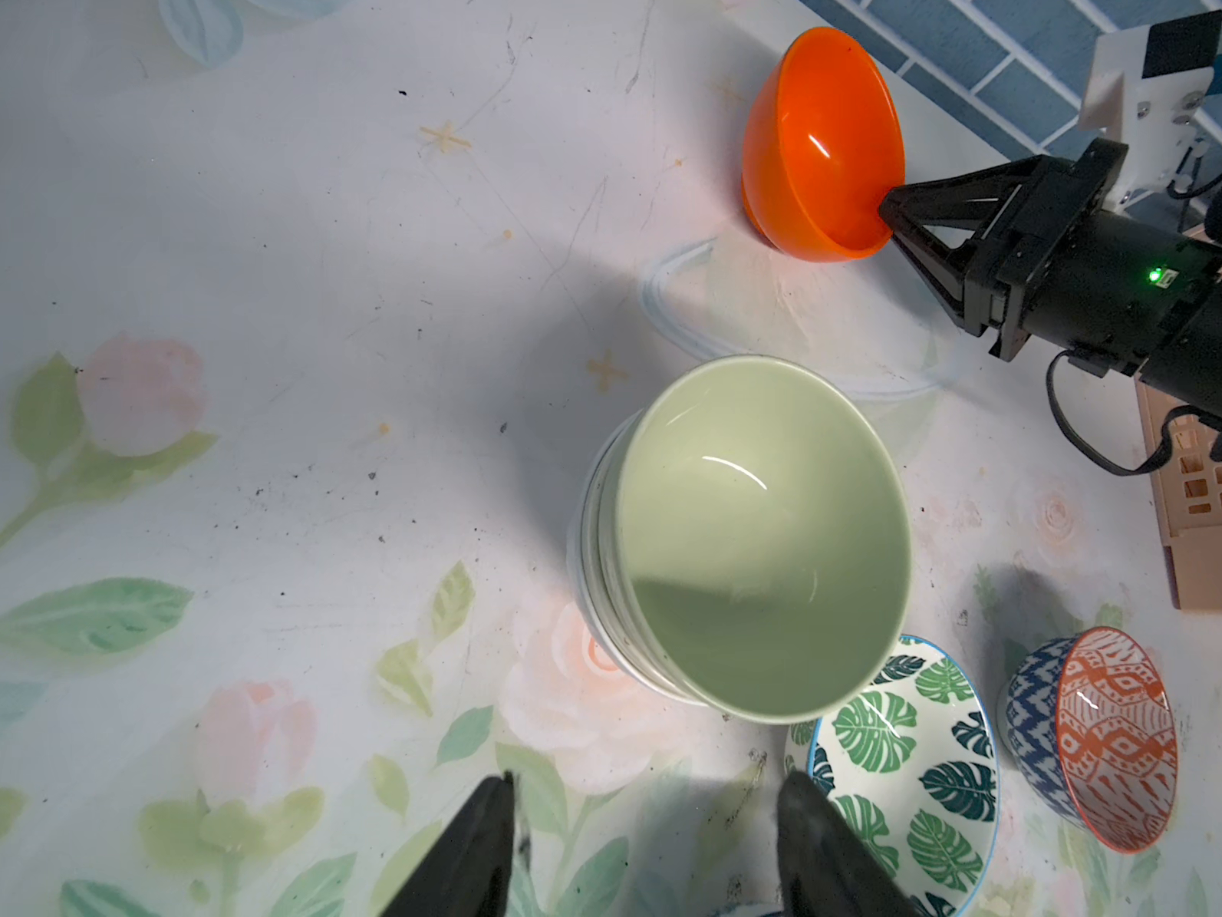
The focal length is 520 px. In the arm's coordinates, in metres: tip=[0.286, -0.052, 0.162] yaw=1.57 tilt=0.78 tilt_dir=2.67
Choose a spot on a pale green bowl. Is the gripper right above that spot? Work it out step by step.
Pale green bowl: at (761, 506)
Going straight down, the gripper lands at: (506, 678)
Gap right in the picture ≈ 0.095 m
Gap up in the picture ≈ 0.068 m
Picture right, in the arm's axes = (cos(yaw), sin(yaw)) = (cos(1.57), sin(1.57)) = (0.001, 1.000)
Picture up, in the arm's axes = (-sin(yaw), cos(yaw)) = (-1.000, 0.001)
Move = gap right · picture right + gap up · picture up = 0.095 · (0.001, 1.000) + 0.068 · (-1.000, 0.001) = (-0.068, 0.095) m
New position = tip + move = (0.286, -0.052) + (-0.068, 0.095) = (0.218, 0.043) m
Distance to move = √((-0.068)² + 0.095²) = 0.117 m
Lined up (within 0.02 m)? 0.117 ≥ 0.02, so no
